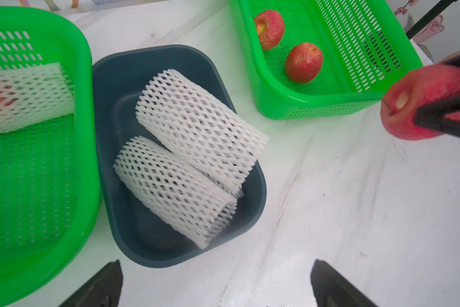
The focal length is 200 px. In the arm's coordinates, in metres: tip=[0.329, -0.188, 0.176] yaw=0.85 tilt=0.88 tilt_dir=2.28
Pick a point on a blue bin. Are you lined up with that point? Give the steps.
Blue bin: pixel (182, 57)
Where the gripper would land if lowered vertically: (195, 258)
Offset right in the picture ≈ -0.031 m
Offset up in the picture ≈ 0.240 m
Picture right, in the arm's axes = (cos(yaw), sin(yaw)) = (cos(0.85), sin(0.85)) = (0.660, 0.751)
Picture up, in the arm's axes = (-sin(yaw), cos(yaw)) = (-0.751, 0.660)
Move = offset right × picture right + offset up × picture up = -0.031 × (0.660, 0.751) + 0.240 × (-0.751, 0.660) = (-0.201, 0.135) m
New position = tip + move = (0.329, -0.188) + (-0.201, 0.135) = (0.128, -0.053) m
Distance to move = √((-0.201)² + 0.135²) = 0.242 m
Lined up (within 0.02 m)? 0.242 ≥ 0.02, so no
